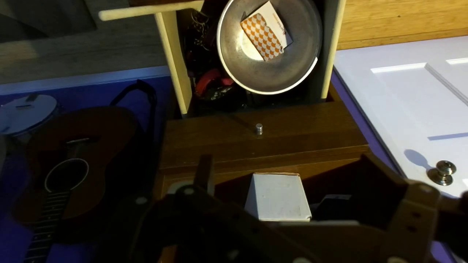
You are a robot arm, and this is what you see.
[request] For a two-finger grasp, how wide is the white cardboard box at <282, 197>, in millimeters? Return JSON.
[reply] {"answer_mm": 98}
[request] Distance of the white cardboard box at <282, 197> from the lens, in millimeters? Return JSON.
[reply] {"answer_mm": 419}
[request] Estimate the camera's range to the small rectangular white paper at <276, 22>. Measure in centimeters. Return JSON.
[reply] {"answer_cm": 52.5}
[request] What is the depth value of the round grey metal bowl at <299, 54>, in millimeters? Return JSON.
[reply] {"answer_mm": 530}
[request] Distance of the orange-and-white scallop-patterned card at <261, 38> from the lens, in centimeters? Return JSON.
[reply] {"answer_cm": 53.0}
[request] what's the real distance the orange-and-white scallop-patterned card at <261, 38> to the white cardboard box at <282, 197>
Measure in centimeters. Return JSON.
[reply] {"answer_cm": 30.9}
